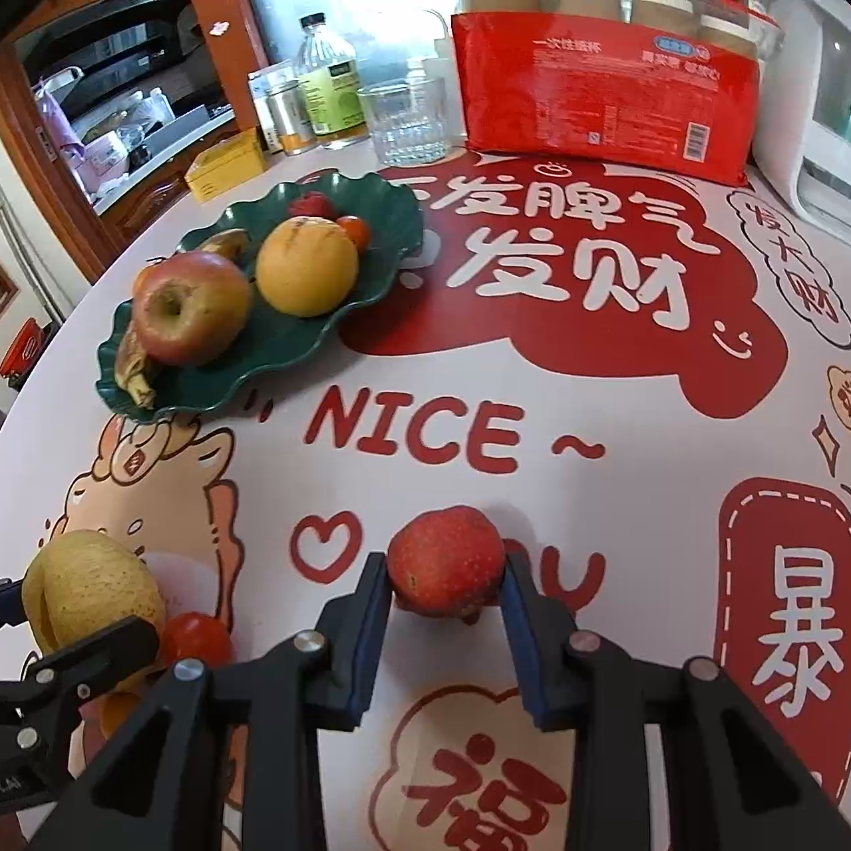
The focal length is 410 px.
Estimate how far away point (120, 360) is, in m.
0.176
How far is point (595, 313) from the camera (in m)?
0.188
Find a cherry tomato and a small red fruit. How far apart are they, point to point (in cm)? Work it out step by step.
Cherry tomato: at (197, 638), depth ≈ 11.5 cm
Small red fruit: at (446, 569), depth ≈ 10.5 cm
Difference in the image plane ≈ 9.5 cm
Depth difference = 11.5 − 10.5 = 1.0 cm
Distance = √(difference in the image plane² + depth difference²) = √(9.5² + 1.0²) = 9.6 cm
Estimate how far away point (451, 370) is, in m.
0.180
